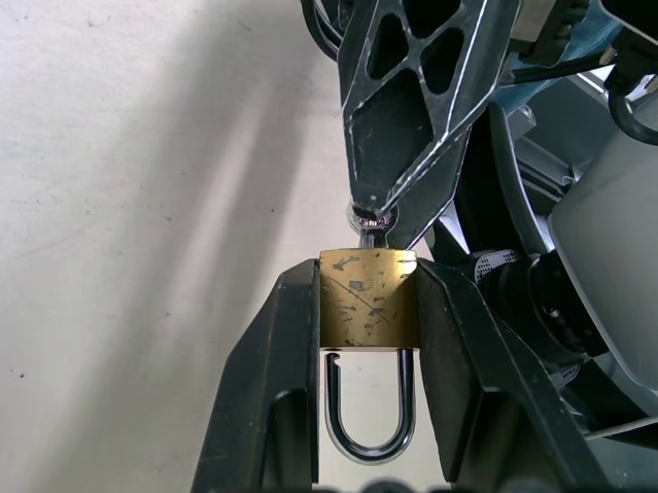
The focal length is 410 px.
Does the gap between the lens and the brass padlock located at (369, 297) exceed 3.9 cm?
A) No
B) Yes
B)

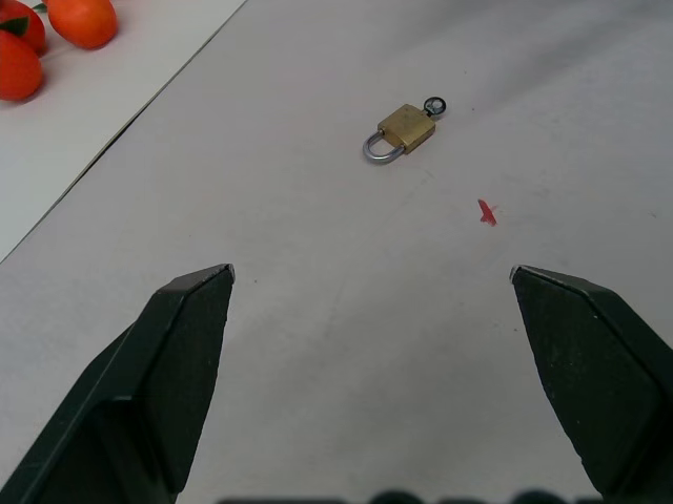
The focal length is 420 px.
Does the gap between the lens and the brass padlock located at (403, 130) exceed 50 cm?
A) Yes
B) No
B)

